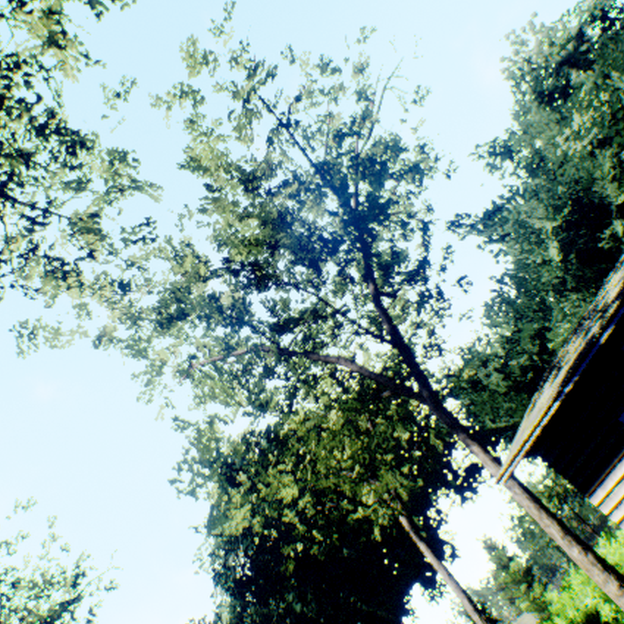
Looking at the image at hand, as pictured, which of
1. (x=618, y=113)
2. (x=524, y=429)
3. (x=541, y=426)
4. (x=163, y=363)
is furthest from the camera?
(x=618, y=113)

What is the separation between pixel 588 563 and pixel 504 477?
5134mm

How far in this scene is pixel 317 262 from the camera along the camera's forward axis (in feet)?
68.9

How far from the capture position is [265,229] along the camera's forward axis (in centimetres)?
1838

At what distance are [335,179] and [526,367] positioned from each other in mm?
44397

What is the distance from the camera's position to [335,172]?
21.9 meters

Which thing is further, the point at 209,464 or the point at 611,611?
the point at 209,464

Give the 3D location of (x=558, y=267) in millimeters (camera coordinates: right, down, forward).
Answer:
(14910, -2904, 30310)

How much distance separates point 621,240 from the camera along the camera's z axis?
28180 mm

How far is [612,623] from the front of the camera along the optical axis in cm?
2399

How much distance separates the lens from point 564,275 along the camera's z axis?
3002 cm

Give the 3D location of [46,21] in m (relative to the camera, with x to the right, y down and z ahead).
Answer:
(-7.71, -8.44, 12.33)

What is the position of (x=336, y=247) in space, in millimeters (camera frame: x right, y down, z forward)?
(911, -2737, 19221)

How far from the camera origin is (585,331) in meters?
12.9

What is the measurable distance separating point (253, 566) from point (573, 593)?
25.7m

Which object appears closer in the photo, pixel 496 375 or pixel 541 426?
pixel 541 426

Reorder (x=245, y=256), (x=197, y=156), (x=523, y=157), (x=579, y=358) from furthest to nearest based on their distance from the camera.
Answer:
(x=523, y=157) > (x=245, y=256) > (x=197, y=156) > (x=579, y=358)

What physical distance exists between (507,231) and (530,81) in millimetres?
12001

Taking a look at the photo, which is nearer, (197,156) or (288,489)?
(197,156)

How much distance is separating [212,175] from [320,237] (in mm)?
5284

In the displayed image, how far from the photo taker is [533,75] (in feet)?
120

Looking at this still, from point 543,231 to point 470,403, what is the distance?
3082cm

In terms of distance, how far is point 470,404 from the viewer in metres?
57.2
